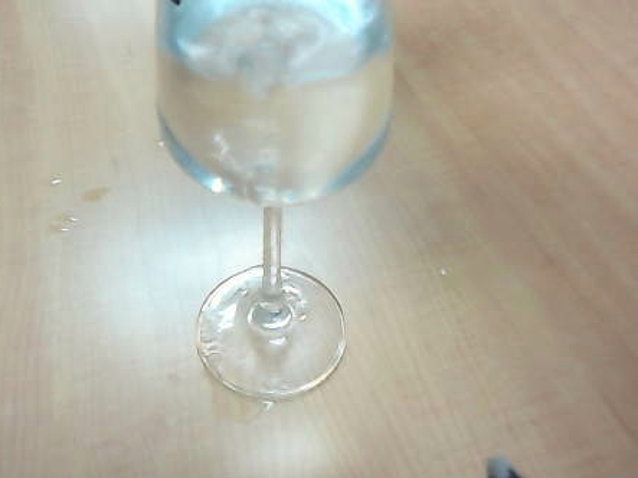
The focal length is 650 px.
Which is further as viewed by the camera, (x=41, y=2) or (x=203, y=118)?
(x=41, y=2)

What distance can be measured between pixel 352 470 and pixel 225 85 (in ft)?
0.61

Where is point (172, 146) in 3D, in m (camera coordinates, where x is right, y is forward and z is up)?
(-0.045, 0.196, 0.028)

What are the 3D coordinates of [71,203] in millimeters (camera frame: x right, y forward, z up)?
(-141, 366, 20)

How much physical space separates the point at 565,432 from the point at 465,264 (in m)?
0.10

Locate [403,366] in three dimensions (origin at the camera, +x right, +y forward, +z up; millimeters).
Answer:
(40, 317, -61)

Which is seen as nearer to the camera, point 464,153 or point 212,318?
point 212,318

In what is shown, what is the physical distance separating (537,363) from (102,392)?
0.672 ft

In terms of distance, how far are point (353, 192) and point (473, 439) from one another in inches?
6.04

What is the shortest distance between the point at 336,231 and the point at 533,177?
12.9cm

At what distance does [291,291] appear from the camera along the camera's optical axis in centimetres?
33.4

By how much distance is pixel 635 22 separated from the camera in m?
0.51

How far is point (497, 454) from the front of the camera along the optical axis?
0.963 ft

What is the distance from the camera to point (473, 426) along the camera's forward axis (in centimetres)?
30.0

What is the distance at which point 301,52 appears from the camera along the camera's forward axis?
6.42 inches

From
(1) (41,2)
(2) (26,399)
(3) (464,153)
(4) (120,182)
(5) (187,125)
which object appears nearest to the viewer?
(5) (187,125)

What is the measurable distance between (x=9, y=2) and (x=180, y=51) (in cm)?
39.5

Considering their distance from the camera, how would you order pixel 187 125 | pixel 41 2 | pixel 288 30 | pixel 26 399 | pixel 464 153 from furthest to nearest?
pixel 41 2 > pixel 464 153 > pixel 26 399 > pixel 187 125 > pixel 288 30

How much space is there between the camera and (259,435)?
0.29 metres

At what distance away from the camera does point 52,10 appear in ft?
1.57

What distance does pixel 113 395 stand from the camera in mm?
298

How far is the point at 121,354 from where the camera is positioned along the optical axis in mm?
310

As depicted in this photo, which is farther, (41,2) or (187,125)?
(41,2)
